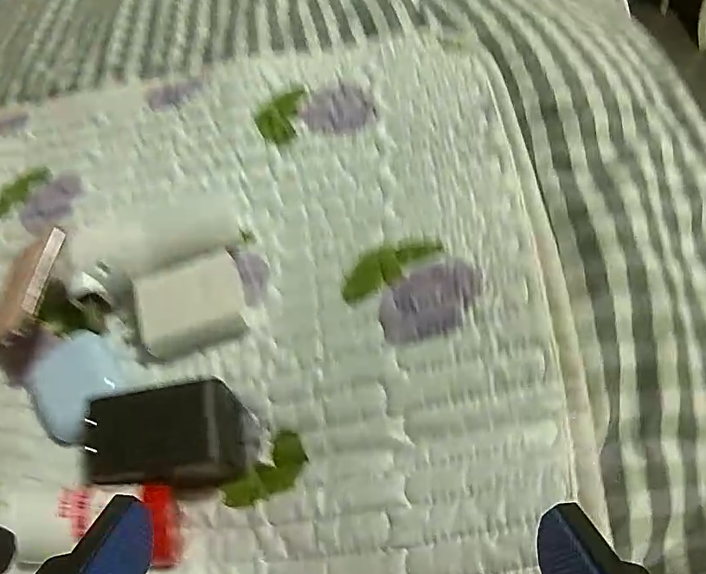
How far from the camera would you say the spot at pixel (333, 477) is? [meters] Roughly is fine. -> 0.20
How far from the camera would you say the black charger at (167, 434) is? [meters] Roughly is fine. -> 0.20
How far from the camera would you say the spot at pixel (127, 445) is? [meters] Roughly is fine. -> 0.20
